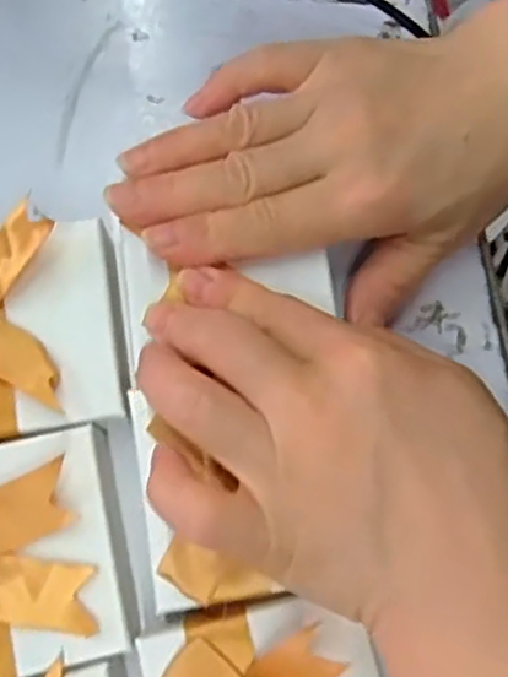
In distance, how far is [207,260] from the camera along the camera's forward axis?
27.0 centimetres

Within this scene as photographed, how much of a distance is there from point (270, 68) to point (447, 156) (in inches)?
2.70

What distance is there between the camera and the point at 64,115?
0.318 m

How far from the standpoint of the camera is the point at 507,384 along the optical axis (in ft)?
0.975

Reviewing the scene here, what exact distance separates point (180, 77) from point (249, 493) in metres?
0.177

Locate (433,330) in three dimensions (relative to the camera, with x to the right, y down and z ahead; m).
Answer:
(0.066, -0.003, 0.303)

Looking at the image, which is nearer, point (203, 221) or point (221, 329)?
point (221, 329)

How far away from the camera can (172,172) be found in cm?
27.6

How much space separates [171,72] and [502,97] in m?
0.129

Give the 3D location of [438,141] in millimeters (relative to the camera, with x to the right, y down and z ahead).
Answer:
(59, -63, 261)

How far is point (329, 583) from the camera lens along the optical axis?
8.84 inches

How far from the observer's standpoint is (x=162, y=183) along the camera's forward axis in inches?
10.69

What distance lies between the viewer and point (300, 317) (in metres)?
0.246

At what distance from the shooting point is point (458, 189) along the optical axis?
0.269 metres

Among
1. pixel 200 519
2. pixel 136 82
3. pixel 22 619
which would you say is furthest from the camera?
pixel 136 82

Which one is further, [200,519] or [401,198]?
[401,198]

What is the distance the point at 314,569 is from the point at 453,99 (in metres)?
0.153

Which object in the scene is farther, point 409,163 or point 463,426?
point 409,163

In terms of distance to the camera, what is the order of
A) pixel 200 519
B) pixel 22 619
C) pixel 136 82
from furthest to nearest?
1. pixel 136 82
2. pixel 22 619
3. pixel 200 519

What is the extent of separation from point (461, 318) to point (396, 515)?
0.380 feet

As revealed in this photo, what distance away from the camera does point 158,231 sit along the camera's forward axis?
0.268 metres

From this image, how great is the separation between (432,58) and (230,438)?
0.147 m

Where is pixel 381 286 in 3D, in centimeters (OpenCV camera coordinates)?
(4.4, -1.8, 28.4)
